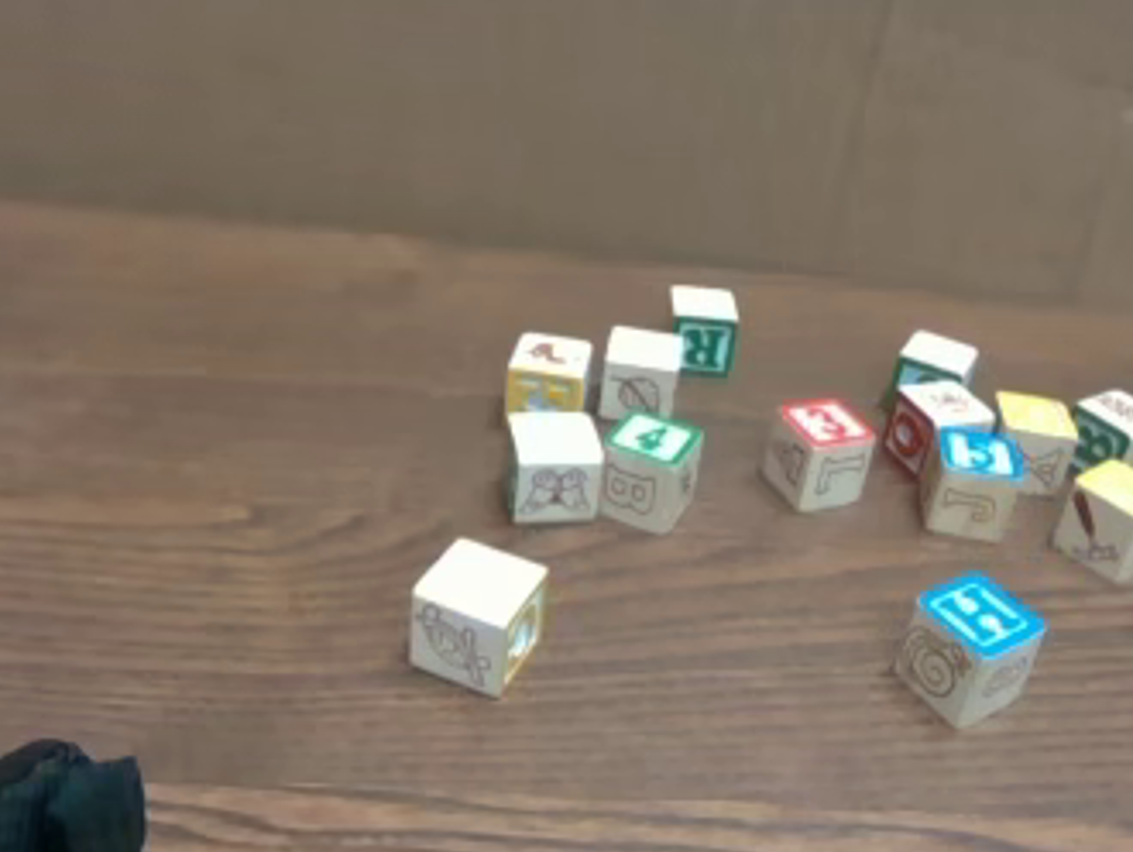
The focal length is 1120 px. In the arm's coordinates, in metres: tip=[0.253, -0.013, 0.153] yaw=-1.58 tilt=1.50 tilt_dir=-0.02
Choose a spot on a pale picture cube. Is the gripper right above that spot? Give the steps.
Pale picture cube: pixel (969, 647)
Going straight down, the gripper lands: below the picture
Error right in the picture ≈ 0.114 m
Error up in the picture ≈ 0.186 m
Picture right, in the arm's axes = (cos(yaw), sin(yaw)) = (cos(-1.58), sin(-1.58)) = (-0.009, -1.000)
Picture up, in the arm's axes = (-sin(yaw), cos(yaw)) = (1.000, -0.009)
Move = error right × picture right + error up × picture up = 0.114 × (-0.009, -1.000) + 0.186 × (1.000, -0.009) = (0.185, -0.116) m
New position = tip + move = (0.253, -0.013) + (0.185, -0.116) = (0.438, -0.129) m
Length of the move = √(0.185² + (-0.116)²) = 0.218 m
Lined up (within 0.02 m)? 0.218 ≥ 0.02, so no
